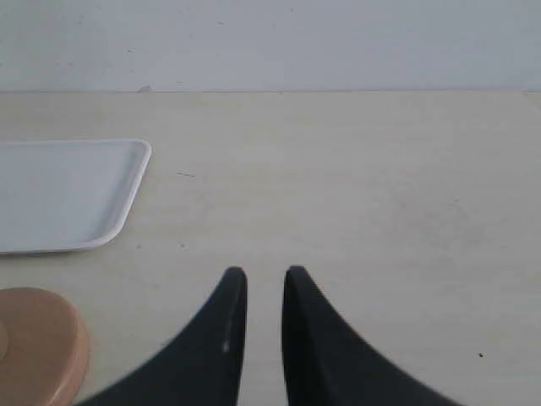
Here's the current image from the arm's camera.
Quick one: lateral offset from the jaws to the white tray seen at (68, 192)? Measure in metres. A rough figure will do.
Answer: left by 0.21
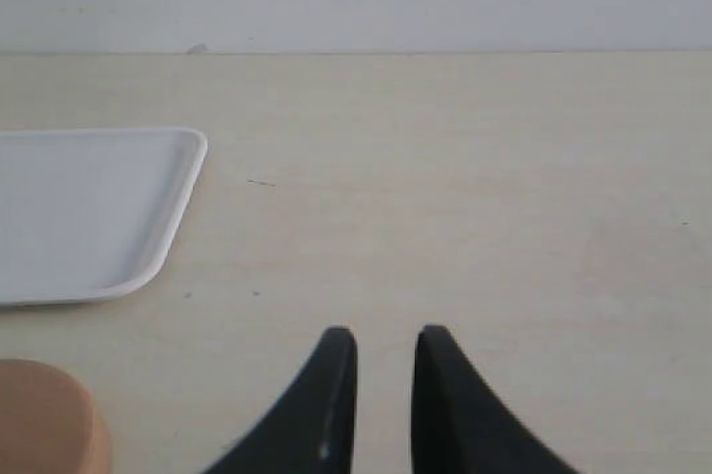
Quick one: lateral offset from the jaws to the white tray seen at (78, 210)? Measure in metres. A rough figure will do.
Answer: left by 0.21
